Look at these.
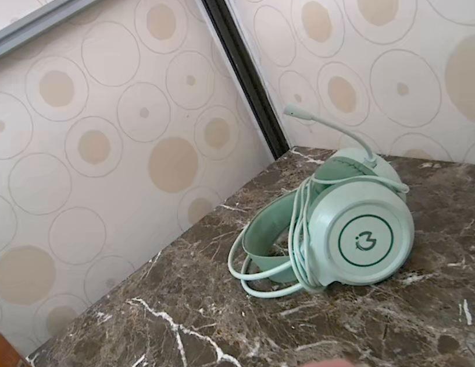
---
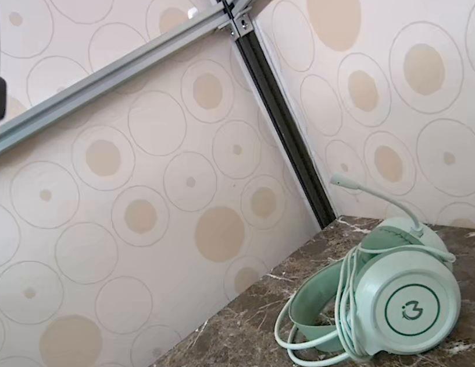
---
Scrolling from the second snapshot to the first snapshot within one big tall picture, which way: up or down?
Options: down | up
down

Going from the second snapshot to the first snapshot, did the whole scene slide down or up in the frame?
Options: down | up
up

